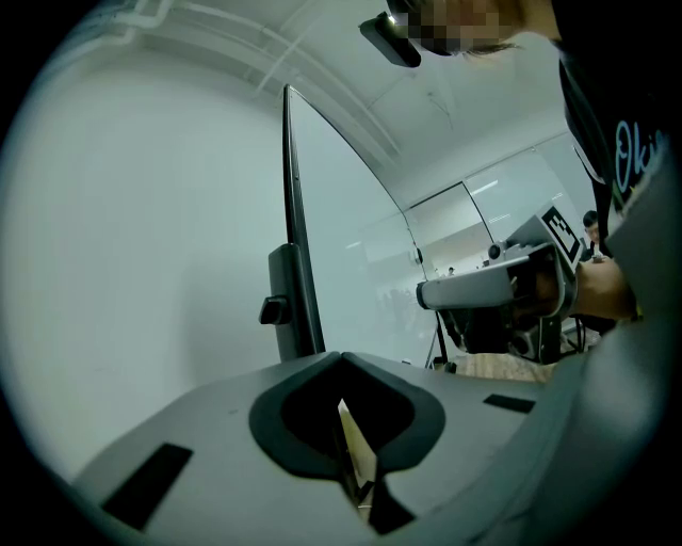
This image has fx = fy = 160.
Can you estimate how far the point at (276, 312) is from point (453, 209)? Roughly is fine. ~3.0 m
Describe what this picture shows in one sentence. A fisheye view over a grey gripper with a dark opening shows a tall, black-framed white panel, a person in a dark top at the right with a device on their arm, and a white-walled room behind.
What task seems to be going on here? Possibly someone operating hand-held grippers; the exact task is unclear.
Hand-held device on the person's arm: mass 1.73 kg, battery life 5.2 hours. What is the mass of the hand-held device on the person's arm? 1.73 kg
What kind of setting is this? It is an indoor room with white walls and pipes along the ceiling.
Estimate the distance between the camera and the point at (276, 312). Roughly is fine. The camera is 0.1 m from the point at (276, 312).
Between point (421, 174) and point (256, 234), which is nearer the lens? It's point (256, 234).
